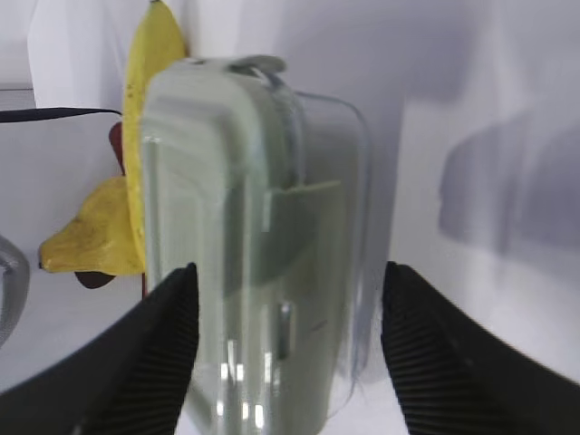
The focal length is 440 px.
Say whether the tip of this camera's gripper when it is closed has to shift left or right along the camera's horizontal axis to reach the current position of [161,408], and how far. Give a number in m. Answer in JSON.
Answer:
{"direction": "left", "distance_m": 0.025}

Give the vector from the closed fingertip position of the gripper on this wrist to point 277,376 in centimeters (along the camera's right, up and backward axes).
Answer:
(-0.3, -2.6, -0.9)

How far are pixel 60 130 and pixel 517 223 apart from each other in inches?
13.71

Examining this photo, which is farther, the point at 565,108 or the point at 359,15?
the point at 359,15

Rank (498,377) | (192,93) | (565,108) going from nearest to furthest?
(498,377) < (565,108) < (192,93)

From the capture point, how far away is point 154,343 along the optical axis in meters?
0.086

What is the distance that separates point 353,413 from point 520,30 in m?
0.155

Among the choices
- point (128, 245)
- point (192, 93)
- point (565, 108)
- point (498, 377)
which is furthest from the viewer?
point (128, 245)

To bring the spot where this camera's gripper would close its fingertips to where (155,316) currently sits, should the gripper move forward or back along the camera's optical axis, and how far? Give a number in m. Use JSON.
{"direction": "back", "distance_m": 0.032}

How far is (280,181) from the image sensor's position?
11.6 centimetres

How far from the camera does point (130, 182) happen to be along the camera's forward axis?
28.0 cm

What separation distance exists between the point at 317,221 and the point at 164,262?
0.260 ft

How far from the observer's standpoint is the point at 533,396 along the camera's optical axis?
0.064 metres

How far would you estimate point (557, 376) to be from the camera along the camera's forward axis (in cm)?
7.0

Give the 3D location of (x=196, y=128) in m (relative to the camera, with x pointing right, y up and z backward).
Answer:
(-0.028, 0.021, -0.128)

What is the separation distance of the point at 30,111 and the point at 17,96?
96.8 centimetres

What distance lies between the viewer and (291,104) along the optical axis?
4.76 inches

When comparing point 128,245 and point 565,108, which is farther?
point 128,245

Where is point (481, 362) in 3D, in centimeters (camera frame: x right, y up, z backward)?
(3.1, -2.7, -7.4)

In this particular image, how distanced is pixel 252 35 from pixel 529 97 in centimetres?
13.6

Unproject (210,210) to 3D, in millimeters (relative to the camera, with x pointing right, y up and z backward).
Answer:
(-23, -3, -128)

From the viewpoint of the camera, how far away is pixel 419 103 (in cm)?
13.7

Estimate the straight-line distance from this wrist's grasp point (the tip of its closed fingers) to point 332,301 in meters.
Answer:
0.024

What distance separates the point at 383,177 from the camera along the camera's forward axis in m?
0.153

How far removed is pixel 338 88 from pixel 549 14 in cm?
7.5

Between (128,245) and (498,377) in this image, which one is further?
(128,245)

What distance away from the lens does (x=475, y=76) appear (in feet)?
0.396
